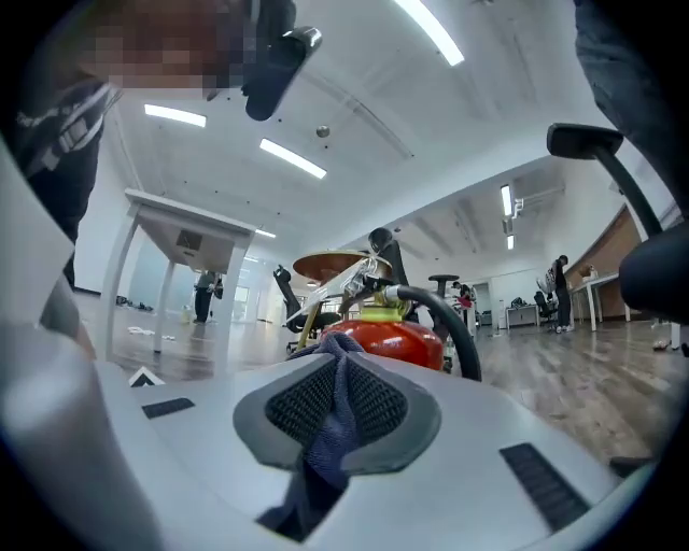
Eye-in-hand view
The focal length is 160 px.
Relative to the camera, the point at (401,214) sits at a depth of 2.63 m.
The actual distance between the point at (307,141) and the point at (362,172) is close to 1.36 m.
In this photo, of the point at (474,220) and the point at (307,141), the more distant one is the point at (474,220).
